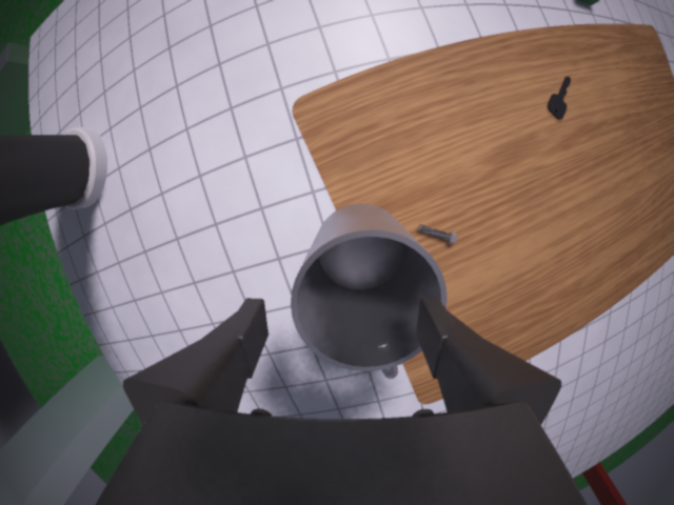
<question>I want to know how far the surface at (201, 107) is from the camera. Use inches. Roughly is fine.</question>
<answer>approx. 9 inches</answer>
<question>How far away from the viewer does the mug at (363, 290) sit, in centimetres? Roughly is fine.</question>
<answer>approx. 25 centimetres</answer>
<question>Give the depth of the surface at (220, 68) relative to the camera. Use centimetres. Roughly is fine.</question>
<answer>approx. 21 centimetres</answer>
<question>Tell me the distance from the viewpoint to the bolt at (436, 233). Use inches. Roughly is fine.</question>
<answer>approx. 9 inches</answer>
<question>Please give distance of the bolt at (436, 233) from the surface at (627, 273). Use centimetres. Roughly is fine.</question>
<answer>approx. 29 centimetres</answer>
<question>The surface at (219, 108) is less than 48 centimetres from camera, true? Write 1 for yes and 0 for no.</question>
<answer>1</answer>
